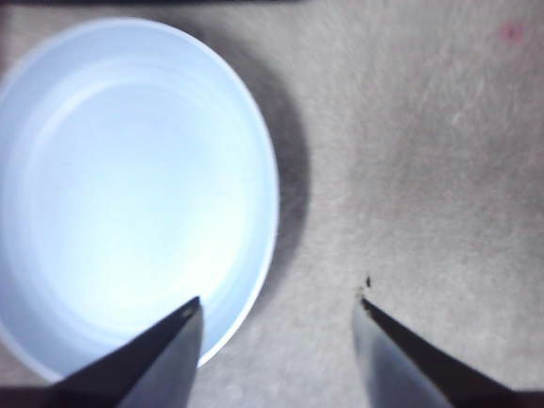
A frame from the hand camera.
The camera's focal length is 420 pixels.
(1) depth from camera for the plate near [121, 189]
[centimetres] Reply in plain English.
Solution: The plate near [121, 189] sits about 25.9 cm away.
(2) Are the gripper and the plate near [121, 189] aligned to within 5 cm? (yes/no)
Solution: No
